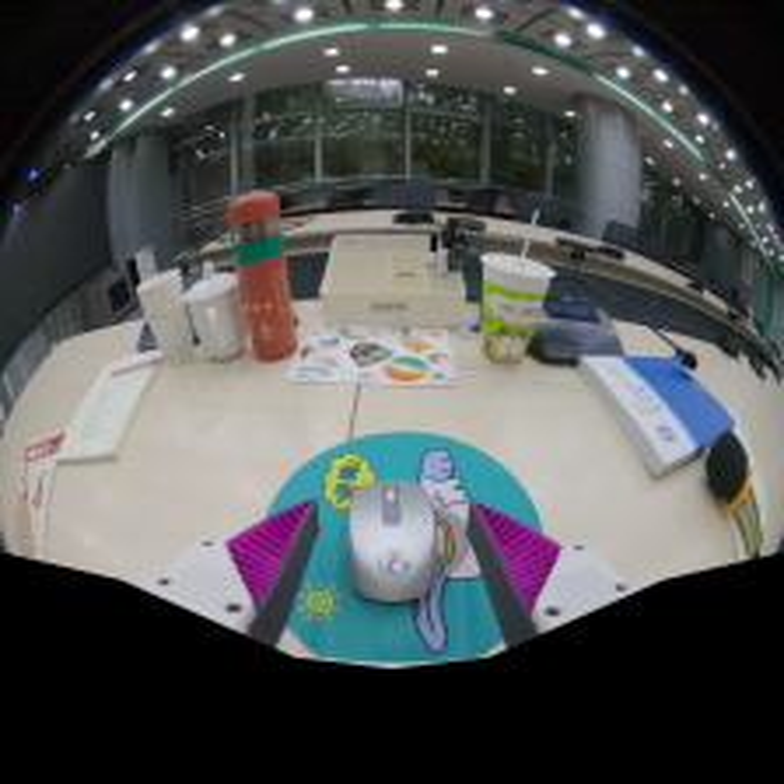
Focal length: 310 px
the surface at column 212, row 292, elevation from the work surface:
0.110m
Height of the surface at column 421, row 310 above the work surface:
0.029m
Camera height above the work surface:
0.218m
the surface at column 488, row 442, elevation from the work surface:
0.000m
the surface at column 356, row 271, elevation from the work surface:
0.074m
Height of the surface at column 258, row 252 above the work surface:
0.151m
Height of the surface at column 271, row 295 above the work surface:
0.095m
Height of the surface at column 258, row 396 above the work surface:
0.000m
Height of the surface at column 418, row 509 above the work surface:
0.035m
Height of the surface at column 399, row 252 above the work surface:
0.099m
